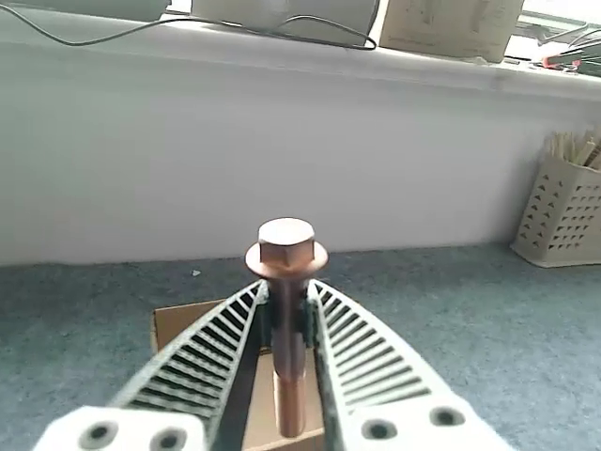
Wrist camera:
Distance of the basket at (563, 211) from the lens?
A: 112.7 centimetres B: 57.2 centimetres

B

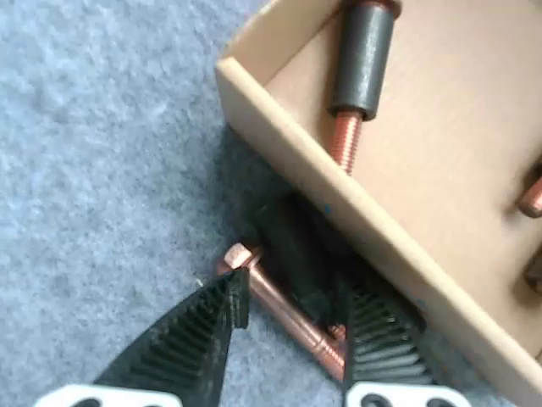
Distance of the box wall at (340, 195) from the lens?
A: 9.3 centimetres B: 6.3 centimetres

A

